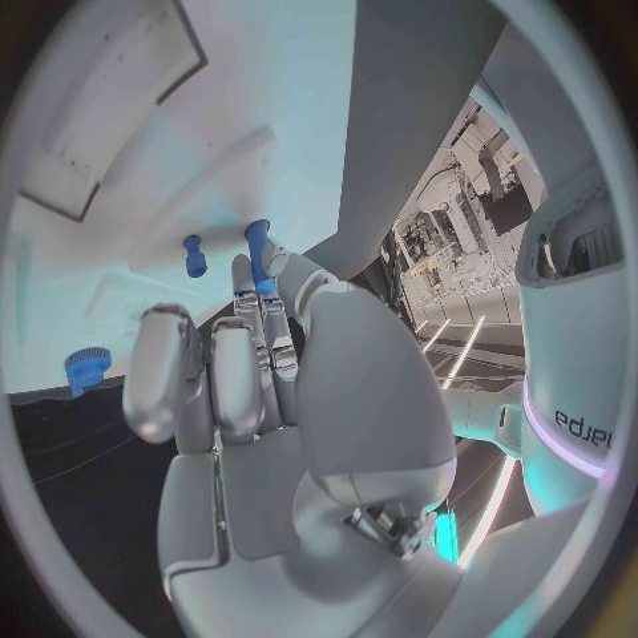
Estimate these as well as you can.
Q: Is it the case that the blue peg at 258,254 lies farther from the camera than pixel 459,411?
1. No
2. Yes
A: 1
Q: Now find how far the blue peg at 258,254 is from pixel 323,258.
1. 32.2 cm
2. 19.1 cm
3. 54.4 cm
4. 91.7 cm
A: 2
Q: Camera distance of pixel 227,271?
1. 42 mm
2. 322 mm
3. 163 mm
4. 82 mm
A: 3
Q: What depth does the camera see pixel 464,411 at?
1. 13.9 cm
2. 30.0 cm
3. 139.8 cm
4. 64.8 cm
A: 2
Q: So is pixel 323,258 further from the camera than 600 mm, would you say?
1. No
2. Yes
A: 1
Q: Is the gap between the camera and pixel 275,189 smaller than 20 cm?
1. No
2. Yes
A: 2
